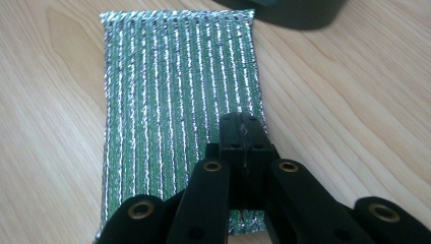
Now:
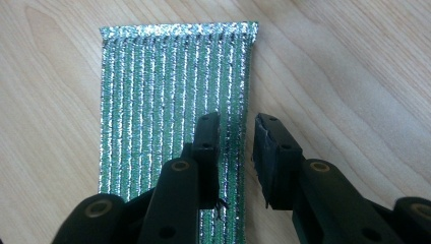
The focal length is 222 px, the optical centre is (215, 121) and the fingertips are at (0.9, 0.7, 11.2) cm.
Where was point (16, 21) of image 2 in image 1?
[32, 20]
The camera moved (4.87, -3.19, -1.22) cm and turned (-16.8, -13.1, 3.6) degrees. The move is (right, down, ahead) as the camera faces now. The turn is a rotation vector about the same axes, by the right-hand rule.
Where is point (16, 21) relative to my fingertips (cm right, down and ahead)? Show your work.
Same point in image 1: (32, 20)
Lens distortion: small
Corrected for the turn = (32, 20) rotated by (16.8, 13.1, -3.6) degrees = (75, -36)
Parallax in x = 75 - 16 = 59 px
Pixels from centre = 75 - 215 = -140 px
Depth = (focal length * move right - pixels from centre * move ahead) / parallax = (222 * 4.87 - (-140) * (-1.22)) / 59 = (1081.14 - 170.8) / 59 = 910.34 / 59 = 15.4 cm
Right of the camera = (x - centre x) * depth / focal length = (16 - 215) * 15.4 / 222 = -13.8 cm
Down from the camera = (y - centre y) * depth / focal length = (21 - 121) * 15.4 / 222 = -6.9 cm
From the fingertips = (right, down, depth) - fingertips = (-13.8, -6.9, 15.4) - (0.9, 0.7, 11.2) = (-14.7, -7.6, 4.2) cm
Between the fingers? no
